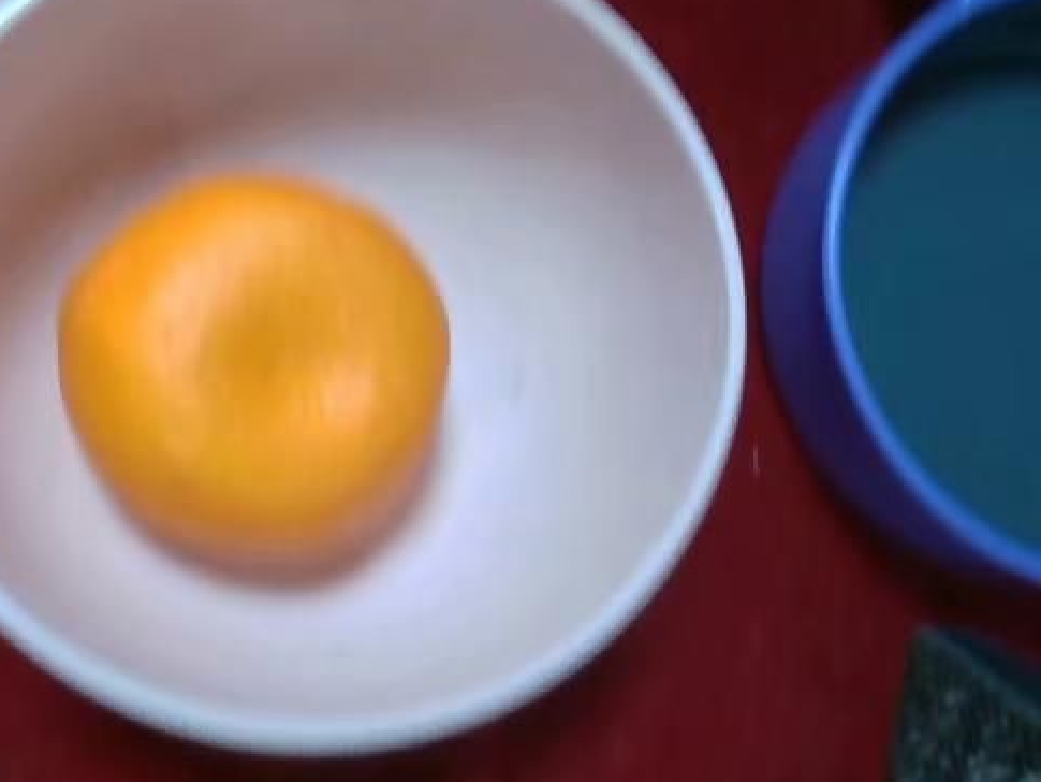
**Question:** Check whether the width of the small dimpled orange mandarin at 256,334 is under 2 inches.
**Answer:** No.

